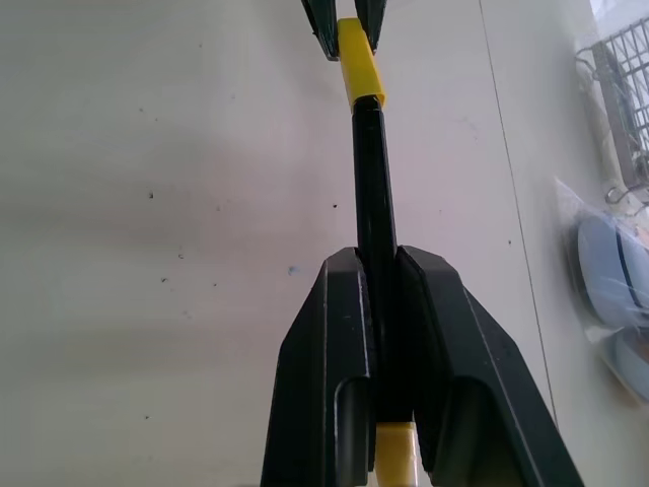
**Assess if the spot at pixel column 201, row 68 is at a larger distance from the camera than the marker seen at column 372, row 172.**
yep

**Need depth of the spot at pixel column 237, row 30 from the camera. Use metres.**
about 0.186 m

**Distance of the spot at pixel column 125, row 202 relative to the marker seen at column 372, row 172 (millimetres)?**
about 86 mm

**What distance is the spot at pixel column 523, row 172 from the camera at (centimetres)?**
about 33.1 cm

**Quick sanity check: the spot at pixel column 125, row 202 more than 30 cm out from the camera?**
nope

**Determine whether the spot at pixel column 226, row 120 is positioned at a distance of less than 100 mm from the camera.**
nope

